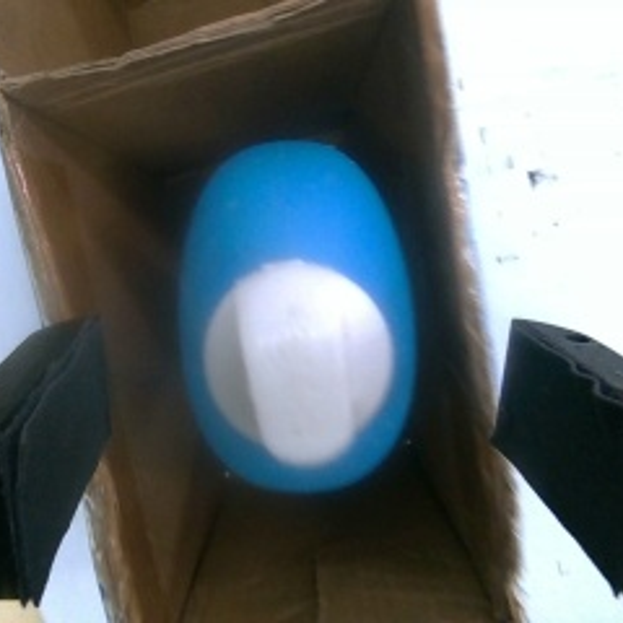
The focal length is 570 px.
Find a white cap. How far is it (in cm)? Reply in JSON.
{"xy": [297, 338], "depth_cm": 9.7}
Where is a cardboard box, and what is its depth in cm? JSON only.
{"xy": [144, 84], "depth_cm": 13.9}
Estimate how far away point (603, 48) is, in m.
0.266
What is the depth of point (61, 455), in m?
0.080
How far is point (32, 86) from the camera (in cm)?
12.5
